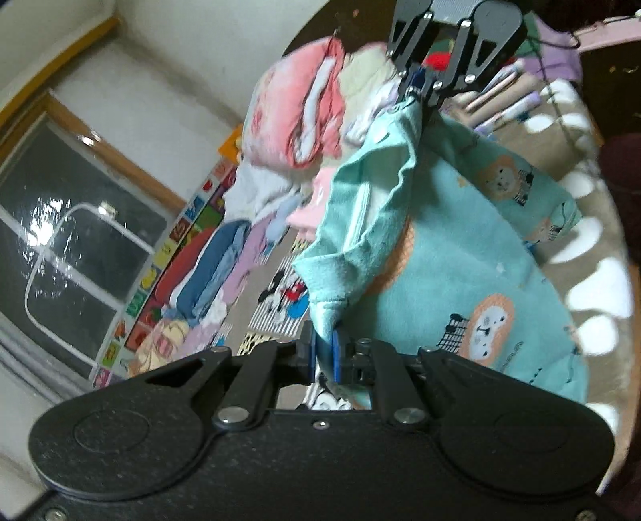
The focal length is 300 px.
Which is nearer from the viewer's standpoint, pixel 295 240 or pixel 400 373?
pixel 400 373

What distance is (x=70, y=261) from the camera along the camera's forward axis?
1250mm

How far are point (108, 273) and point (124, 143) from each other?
81.5 centimetres

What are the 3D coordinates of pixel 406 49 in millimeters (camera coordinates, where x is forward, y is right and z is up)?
(194, 70, 171)

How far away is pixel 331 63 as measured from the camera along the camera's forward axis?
99.8 cm

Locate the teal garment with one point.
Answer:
(461, 257)

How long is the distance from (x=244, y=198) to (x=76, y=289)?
3.721 ft

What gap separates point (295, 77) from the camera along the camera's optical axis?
1.01 m

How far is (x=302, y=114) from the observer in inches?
40.63

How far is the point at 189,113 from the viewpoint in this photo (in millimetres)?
1740

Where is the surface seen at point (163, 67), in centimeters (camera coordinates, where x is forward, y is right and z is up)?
(161.2, -115.1, 137.5)

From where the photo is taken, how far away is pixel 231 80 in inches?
63.92

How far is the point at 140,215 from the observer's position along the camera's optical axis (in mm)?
1558

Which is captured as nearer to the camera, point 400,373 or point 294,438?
point 294,438

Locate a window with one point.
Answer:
(76,241)

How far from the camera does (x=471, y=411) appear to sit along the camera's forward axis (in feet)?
0.19

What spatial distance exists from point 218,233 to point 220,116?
1.02 m

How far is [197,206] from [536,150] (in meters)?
1.73

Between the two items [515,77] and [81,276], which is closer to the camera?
[515,77]

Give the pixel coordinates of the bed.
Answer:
(593,225)
